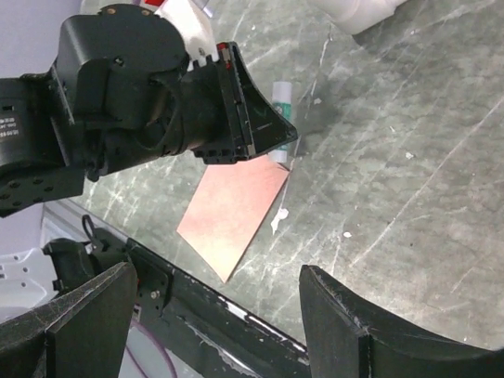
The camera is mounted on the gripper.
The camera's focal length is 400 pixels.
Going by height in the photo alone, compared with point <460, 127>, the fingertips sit lower.
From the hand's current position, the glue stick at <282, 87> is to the right.
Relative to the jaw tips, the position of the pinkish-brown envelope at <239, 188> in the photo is higher.
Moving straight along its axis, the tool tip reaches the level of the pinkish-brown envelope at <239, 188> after 0.265 m.
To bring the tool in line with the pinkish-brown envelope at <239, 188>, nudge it right.
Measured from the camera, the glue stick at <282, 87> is 0.432 m away.
